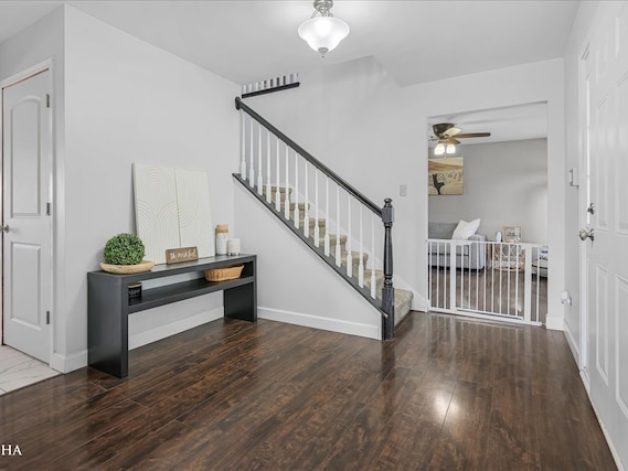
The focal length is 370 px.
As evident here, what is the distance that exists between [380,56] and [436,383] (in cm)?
291

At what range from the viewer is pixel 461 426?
2017 millimetres

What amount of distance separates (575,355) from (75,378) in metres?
3.72

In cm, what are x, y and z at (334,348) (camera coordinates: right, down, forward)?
(18, 96, 320)

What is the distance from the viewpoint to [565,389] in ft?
8.07

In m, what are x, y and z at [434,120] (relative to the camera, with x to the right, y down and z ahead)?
(1.65, -1.58, 5.20)

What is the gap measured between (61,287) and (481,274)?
21.2ft

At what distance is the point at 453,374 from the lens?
2681 millimetres

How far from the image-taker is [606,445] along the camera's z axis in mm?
1862

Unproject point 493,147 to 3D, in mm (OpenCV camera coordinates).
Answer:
(3754, -1848, 7973)

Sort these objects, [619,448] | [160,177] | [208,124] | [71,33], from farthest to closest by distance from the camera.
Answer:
[208,124], [160,177], [71,33], [619,448]

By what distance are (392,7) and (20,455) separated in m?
3.46

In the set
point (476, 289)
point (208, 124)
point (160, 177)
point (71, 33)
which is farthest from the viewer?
point (476, 289)

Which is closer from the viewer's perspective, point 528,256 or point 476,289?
point 528,256

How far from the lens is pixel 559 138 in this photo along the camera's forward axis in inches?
146

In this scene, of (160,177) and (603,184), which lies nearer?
(603,184)

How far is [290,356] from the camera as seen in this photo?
9.77ft

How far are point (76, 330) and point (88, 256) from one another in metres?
0.56

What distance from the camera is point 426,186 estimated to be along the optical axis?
14.2 ft

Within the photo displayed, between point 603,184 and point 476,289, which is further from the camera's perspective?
point 476,289

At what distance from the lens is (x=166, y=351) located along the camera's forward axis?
10.1 feet

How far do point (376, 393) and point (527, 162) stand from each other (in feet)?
23.1

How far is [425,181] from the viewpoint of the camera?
170 inches
